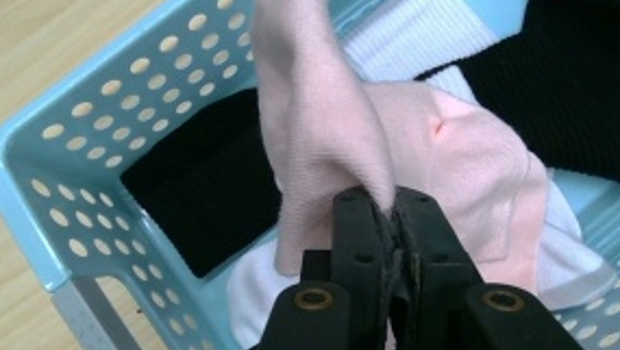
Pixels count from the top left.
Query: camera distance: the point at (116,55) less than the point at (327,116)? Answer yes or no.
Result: No.
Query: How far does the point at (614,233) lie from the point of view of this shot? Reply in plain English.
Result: The camera is separated from the point at (614,233) by 23.0 cm.
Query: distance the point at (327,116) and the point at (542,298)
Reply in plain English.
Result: The actual distance between the point at (327,116) and the point at (542,298) is close to 15.1 cm.
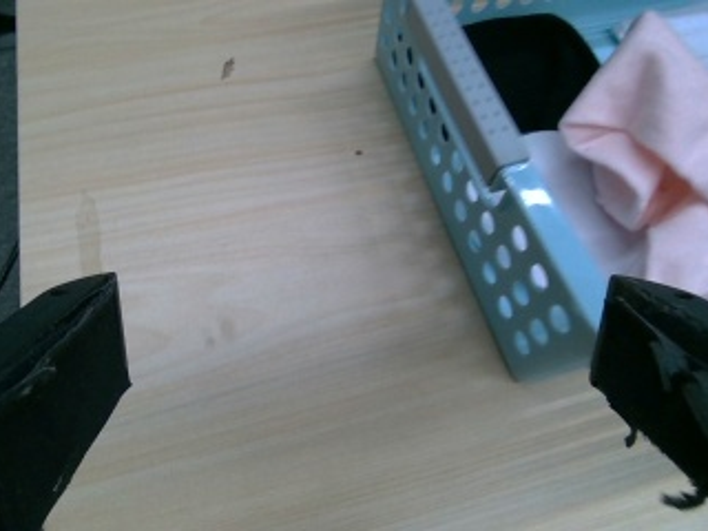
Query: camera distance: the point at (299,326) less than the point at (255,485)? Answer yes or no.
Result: No.
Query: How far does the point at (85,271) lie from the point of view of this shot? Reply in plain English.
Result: The camera is separated from the point at (85,271) by 20.4 cm.
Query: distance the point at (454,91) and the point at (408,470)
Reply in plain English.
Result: The actual distance between the point at (454,91) and the point at (408,470) is close to 14.0 cm.
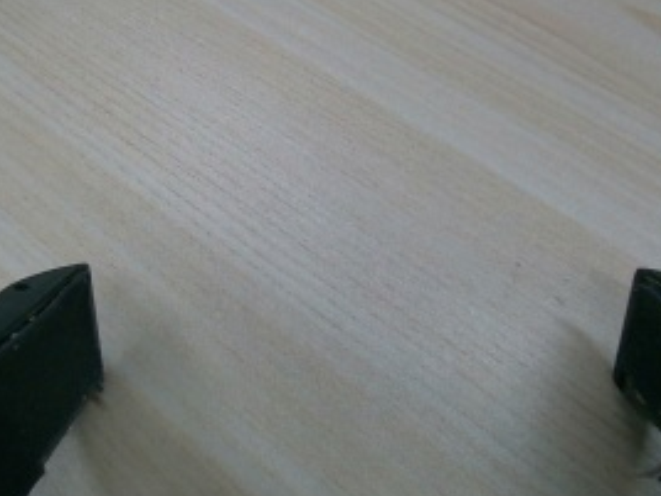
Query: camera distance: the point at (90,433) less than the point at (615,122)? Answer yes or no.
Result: Yes.
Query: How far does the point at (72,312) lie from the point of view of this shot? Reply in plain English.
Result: The camera is separated from the point at (72,312) by 8.2 cm.
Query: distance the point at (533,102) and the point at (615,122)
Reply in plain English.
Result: The actual distance between the point at (533,102) and the point at (615,122) is close to 2.3 cm.
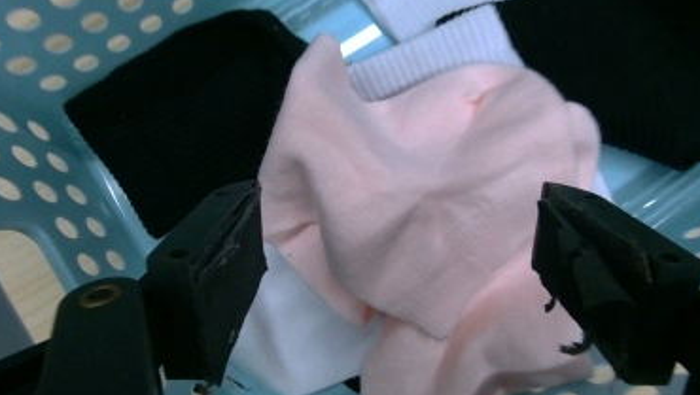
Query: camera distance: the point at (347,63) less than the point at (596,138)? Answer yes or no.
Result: No.
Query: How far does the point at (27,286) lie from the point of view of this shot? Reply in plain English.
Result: The camera is separated from the point at (27,286) by 18.3 cm.
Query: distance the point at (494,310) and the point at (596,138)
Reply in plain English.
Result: The actual distance between the point at (494,310) and the point at (596,138) is close to 6.7 cm.
